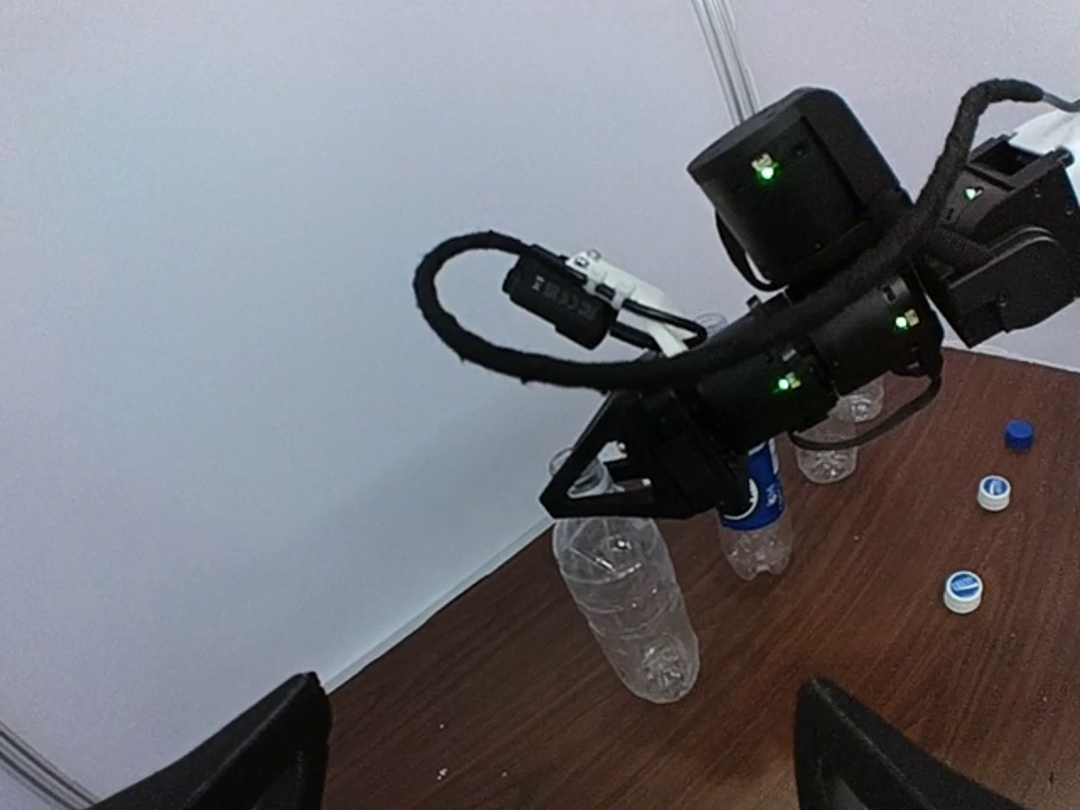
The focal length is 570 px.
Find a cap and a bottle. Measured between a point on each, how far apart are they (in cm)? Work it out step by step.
Cap: at (962, 586), depth: about 34.4 cm
Bottle: at (613, 561), depth: about 31.4 cm
Gap in the image plane: about 28.2 cm
Depth gap = 34.4 - 31.4 = 3.0 cm
Straight-line distance = sqrt(gap in the image plane^2 + depth gap^2) = sqrt(28.2^2 + 3.0^2) = 28.4 cm
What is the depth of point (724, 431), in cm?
24.2
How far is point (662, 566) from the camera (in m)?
0.325
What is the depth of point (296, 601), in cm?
51.4
